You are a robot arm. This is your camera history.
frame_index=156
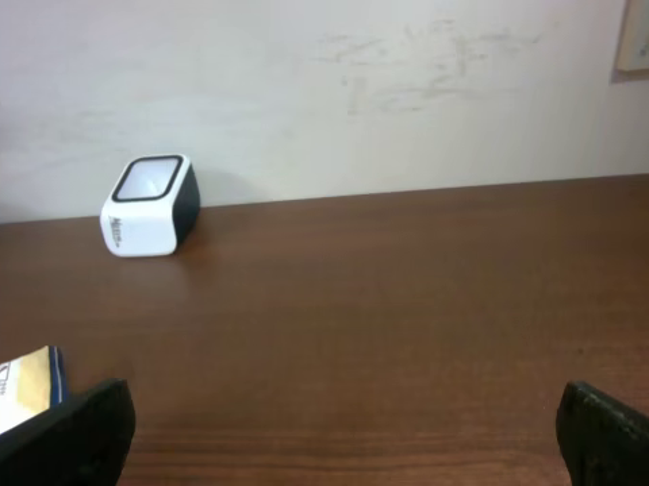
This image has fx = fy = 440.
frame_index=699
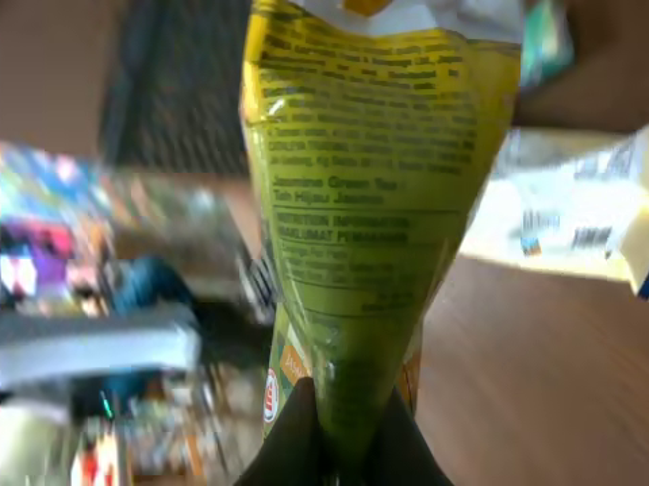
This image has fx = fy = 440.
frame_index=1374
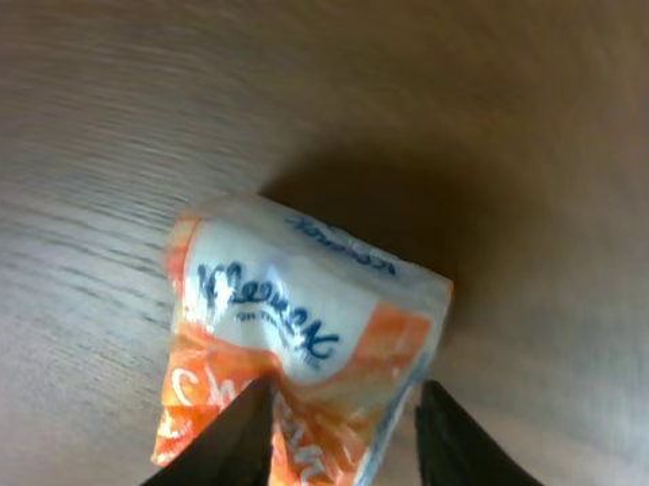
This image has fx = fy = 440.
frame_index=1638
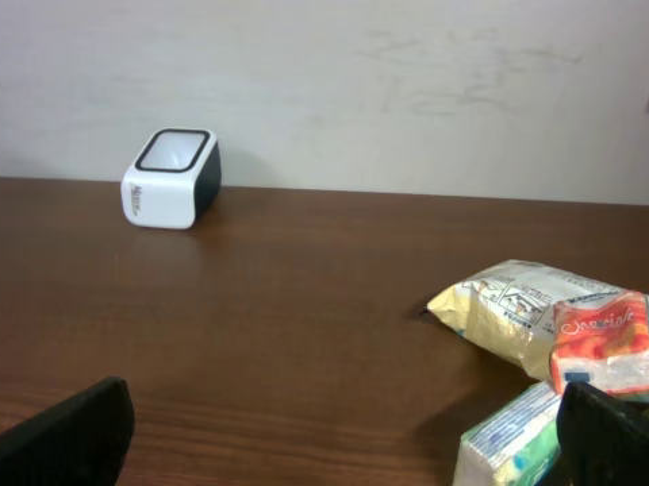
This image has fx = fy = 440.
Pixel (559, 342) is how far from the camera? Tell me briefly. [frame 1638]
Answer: The depth of pixel (559, 342) is 247 millimetres.
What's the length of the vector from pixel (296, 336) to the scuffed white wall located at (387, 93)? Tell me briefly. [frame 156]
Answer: Straight-line distance, pixel (296, 336) to the scuffed white wall located at (387, 93): 342 millimetres.
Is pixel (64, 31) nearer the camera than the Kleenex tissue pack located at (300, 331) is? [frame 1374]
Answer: nope
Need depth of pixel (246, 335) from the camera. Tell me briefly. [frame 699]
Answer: Pixel (246, 335) has a depth from the camera of 545 millimetres.
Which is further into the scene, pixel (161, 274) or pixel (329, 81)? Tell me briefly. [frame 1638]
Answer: Ranking pixel (161, 274) and pixel (329, 81) by depth, the farther comes out as pixel (329, 81).
